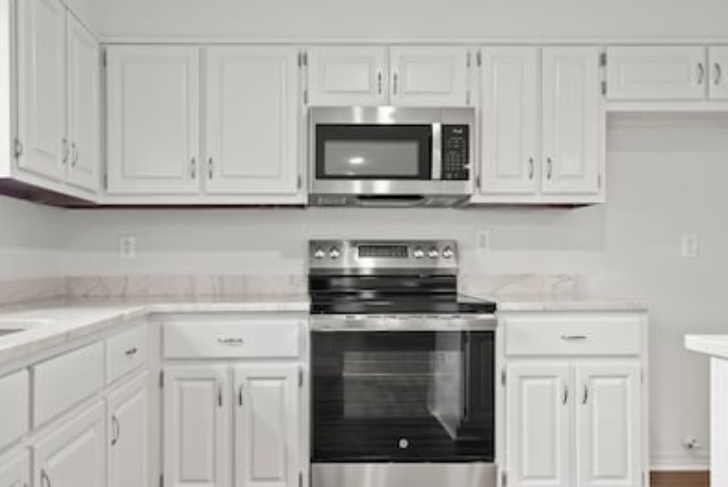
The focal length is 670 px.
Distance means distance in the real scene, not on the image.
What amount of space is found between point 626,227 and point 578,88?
2.72 feet

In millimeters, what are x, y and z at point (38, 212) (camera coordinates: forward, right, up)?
(2957, -1495, 141)

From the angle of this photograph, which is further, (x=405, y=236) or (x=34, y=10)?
(x=405, y=236)

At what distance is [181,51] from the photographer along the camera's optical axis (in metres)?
3.04

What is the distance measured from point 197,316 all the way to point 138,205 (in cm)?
72

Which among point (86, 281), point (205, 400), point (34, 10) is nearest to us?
point (34, 10)

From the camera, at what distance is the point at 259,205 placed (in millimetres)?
3159

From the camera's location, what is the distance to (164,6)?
123 inches

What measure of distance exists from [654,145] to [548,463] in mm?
1757

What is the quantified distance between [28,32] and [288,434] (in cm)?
179

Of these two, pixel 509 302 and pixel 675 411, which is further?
pixel 675 411

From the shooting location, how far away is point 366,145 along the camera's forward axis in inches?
120

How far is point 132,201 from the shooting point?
3.02 meters

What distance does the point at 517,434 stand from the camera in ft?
9.28

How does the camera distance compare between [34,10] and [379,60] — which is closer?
[34,10]

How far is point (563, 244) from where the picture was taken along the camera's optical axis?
11.6ft

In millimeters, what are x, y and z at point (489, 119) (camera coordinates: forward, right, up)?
(3127, 568, 564)

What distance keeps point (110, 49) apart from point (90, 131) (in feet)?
1.44

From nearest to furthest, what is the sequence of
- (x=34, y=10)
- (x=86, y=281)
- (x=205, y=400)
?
(x=34, y=10)
(x=205, y=400)
(x=86, y=281)

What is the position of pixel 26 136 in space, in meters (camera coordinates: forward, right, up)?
(2.20, -1.15, 0.36)

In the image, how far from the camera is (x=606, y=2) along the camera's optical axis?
10.7 ft

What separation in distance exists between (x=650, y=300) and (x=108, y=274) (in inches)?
110

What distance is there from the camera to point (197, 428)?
267cm
